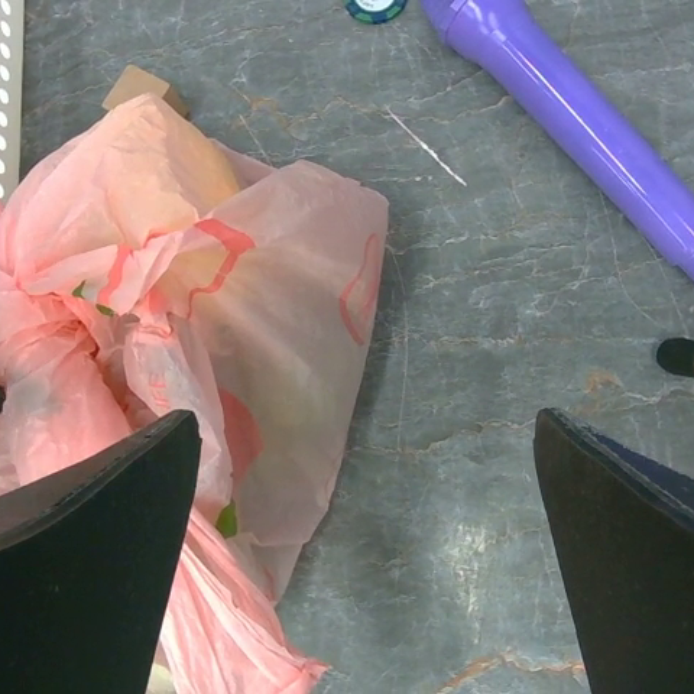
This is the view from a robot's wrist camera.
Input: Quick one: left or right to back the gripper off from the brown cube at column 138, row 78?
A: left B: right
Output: B
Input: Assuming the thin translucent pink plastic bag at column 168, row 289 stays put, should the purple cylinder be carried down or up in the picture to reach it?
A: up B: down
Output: B
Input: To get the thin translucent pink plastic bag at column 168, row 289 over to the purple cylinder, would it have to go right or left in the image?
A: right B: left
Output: A
